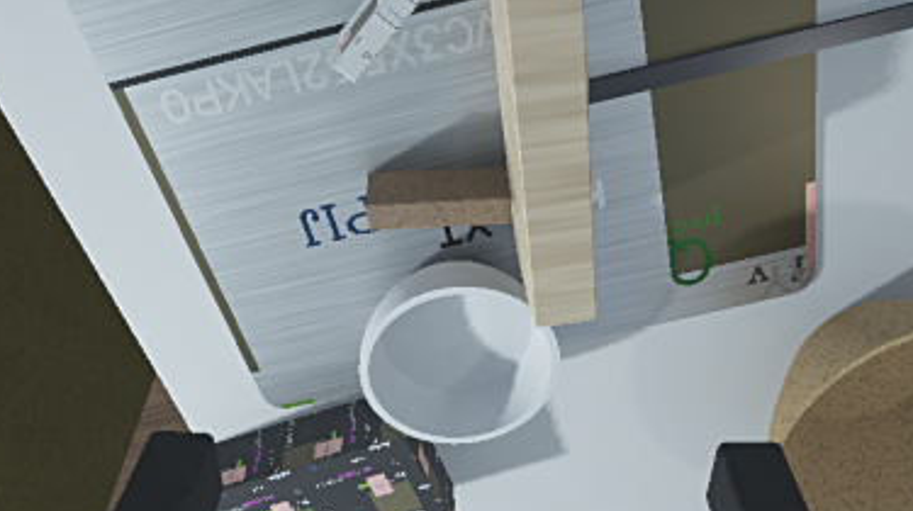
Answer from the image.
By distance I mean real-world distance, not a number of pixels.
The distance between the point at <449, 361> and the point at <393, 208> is 10.7 cm.
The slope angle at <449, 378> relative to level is 2°.
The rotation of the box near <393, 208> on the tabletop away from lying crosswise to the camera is 2°.
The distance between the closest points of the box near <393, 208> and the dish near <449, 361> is 2.7 cm.
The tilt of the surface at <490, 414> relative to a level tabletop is 83°.
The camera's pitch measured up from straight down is 32°.
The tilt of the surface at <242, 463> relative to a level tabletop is 90°.
